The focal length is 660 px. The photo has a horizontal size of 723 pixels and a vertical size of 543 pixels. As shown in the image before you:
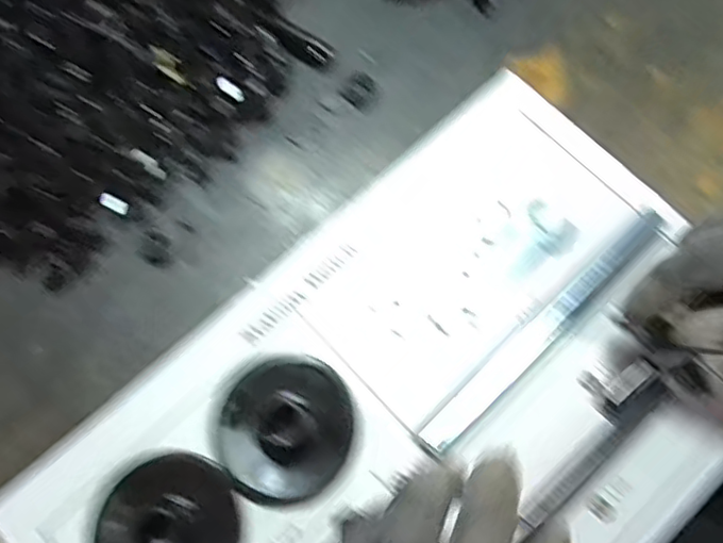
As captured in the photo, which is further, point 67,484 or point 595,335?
point 595,335

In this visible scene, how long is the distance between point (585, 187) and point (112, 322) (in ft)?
0.896

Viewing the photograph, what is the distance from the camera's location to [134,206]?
362 mm

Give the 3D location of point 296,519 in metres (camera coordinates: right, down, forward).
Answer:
(-0.032, 0.120, 0.317)

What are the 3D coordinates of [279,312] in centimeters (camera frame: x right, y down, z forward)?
(-4.4, 2.2, 34.9)

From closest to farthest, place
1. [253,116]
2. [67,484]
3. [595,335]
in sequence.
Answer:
[67,484]
[595,335]
[253,116]

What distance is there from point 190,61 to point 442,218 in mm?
168

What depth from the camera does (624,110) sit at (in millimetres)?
394

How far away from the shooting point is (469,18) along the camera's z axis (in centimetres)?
41.1

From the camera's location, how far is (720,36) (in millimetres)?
413

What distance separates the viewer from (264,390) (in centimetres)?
33.3

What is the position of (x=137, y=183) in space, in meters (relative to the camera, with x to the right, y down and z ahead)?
(-0.124, -0.049, 0.360)

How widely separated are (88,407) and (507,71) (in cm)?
30.5

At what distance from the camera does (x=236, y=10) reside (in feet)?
1.260

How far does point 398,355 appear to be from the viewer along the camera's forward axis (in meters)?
0.346

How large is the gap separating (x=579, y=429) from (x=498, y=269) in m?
0.092

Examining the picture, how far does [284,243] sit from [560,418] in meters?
0.173

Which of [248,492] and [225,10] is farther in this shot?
[225,10]

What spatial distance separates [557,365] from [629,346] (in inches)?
1.53

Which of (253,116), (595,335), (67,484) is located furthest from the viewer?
(253,116)

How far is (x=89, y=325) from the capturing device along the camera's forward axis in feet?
1.148

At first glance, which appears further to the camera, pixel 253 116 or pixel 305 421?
pixel 253 116

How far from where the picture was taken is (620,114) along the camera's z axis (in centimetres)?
39.3
